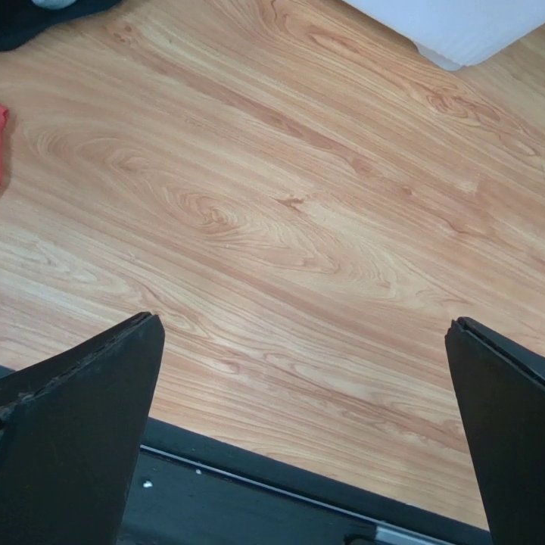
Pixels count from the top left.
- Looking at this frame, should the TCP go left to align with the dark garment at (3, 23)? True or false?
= True.
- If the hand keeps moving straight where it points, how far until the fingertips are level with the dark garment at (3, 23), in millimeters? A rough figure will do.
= 289
